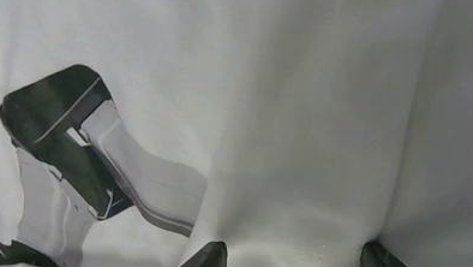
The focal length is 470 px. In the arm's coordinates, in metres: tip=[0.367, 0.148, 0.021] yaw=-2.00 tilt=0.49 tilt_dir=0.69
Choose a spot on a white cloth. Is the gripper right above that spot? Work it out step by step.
White cloth: at (268, 40)
Where the gripper would land: (305, 236)
Offset right in the image ≈ -0.009 m
Offset up in the image ≈ 0.064 m
Image right, in the arm's axes = (cos(yaw), sin(yaw)) = (cos(-2.00), sin(-2.00)) = (-0.416, -0.909)
Image up, in the arm's axes = (-sin(yaw), cos(yaw)) = (0.909, -0.416)
Move = offset right × image right + offset up × image up = -0.009 × (-0.416, -0.909) + 0.064 × (0.909, -0.416) = (0.062, -0.018) m
Target = tip + move = (0.367, 0.148) + (0.062, -0.018) = (0.429, 0.130) m
Length of the move = √(0.062² + (-0.018)²) = 0.065 m
Lined up (within 0.02 m)? 0.065 ≥ 0.02, so no
